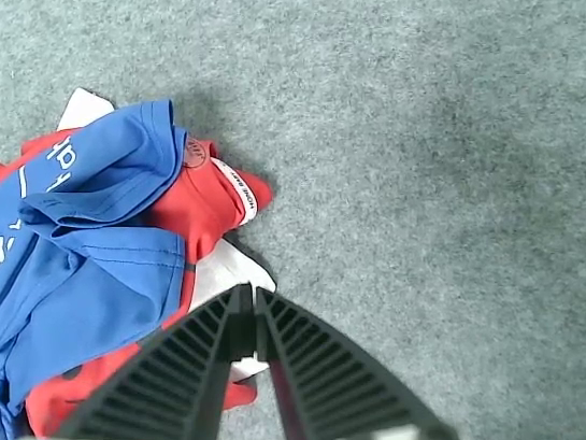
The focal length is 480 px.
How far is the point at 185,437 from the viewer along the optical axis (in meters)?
0.080

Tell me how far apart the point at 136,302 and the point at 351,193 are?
143 mm

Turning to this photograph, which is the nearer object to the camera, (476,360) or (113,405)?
(113,405)

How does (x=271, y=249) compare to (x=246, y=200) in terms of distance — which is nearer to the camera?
(x=246, y=200)

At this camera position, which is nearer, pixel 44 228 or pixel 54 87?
pixel 44 228

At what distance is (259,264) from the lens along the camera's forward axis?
313mm

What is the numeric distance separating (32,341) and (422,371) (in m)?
0.218

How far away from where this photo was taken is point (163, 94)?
34.7 centimetres

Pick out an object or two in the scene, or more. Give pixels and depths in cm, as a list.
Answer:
- white shirt [243, 273]: 29.9 cm
- blue shirt [69, 256]: 26.9 cm
- red shirt [202, 197]: 27.1 cm

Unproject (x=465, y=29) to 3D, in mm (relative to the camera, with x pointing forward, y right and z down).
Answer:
(303, 106, -118)

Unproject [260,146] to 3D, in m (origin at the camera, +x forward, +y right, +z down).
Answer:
(0.324, -0.022, -0.049)

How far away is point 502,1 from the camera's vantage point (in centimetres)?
29.9

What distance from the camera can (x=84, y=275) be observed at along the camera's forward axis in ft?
0.880

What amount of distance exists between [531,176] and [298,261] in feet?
0.476

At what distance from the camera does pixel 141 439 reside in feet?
0.258

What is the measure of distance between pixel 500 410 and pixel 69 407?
23.0cm

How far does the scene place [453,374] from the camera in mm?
279

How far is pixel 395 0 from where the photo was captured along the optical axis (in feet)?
1.035
